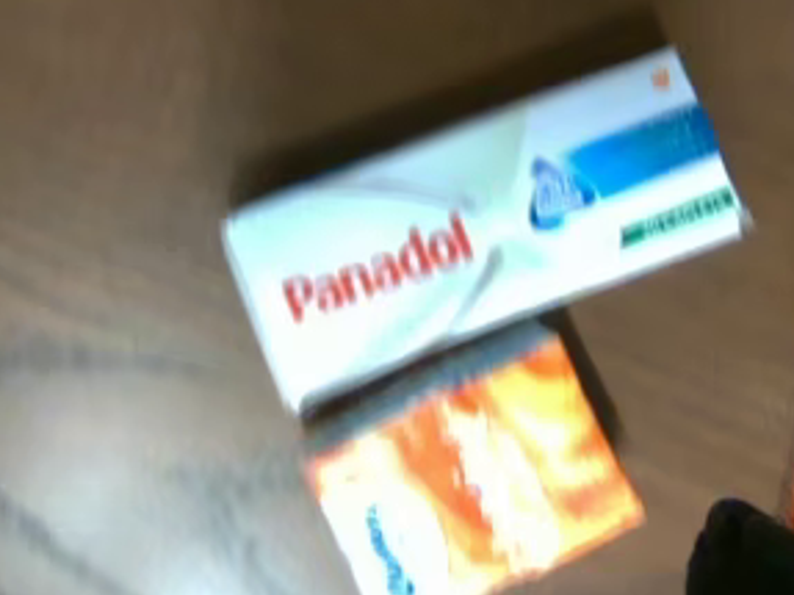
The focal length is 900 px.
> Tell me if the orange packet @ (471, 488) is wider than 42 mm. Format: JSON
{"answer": true}
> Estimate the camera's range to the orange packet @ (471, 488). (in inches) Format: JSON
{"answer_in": 8.6}
